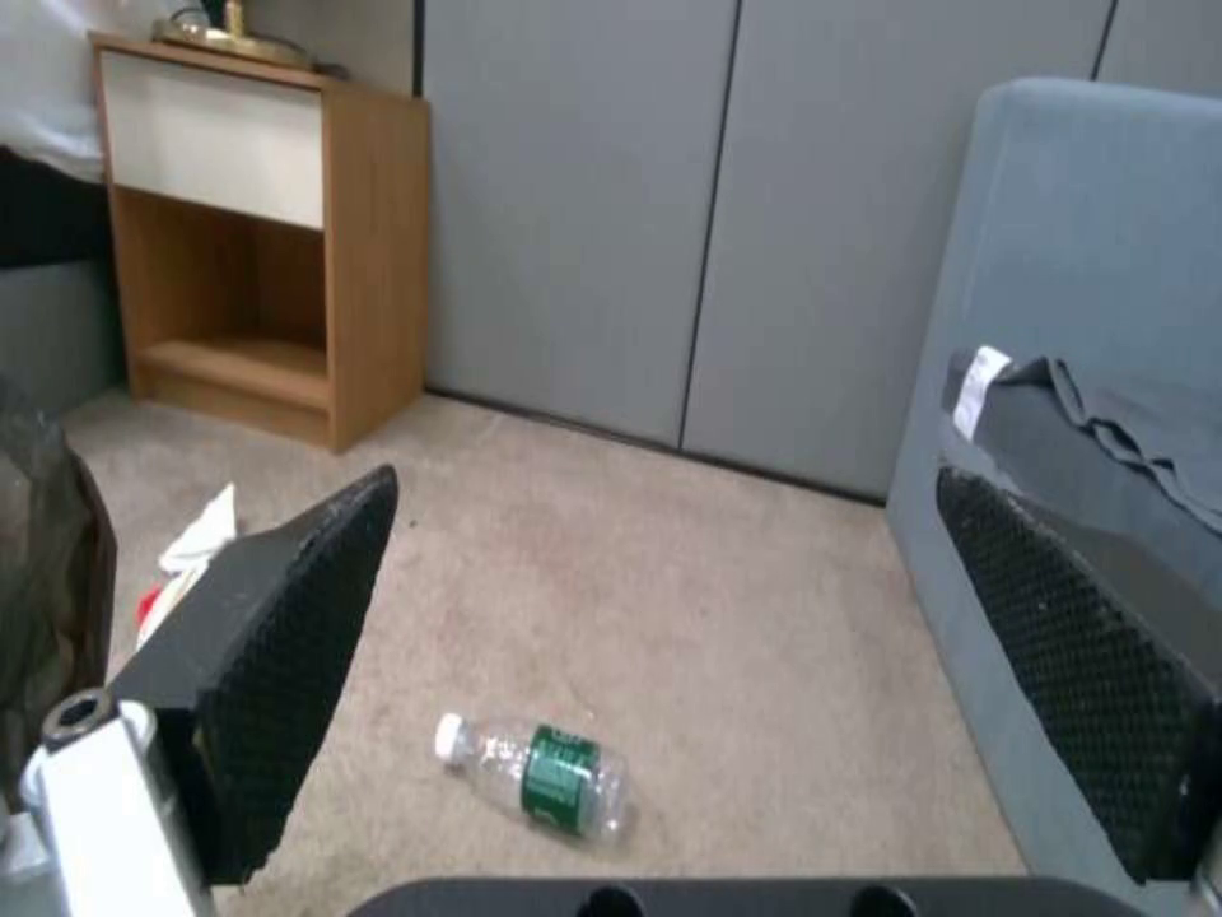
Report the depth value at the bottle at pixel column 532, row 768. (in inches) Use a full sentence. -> The range from the camera to the bottle at pixel column 532, row 768 is 20.2 in.
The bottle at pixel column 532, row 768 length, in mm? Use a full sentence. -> The actual length of the bottle at pixel column 532, row 768 is close to 181 mm.
